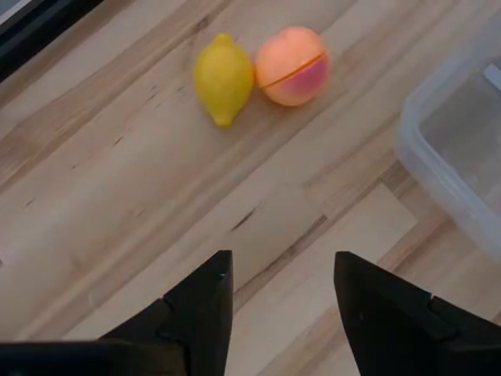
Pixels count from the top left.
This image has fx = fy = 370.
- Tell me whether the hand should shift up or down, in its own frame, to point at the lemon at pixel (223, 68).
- Up
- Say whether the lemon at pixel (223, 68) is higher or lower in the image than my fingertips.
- Higher
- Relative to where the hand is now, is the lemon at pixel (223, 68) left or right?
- Left
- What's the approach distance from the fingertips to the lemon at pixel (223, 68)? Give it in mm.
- 166 mm
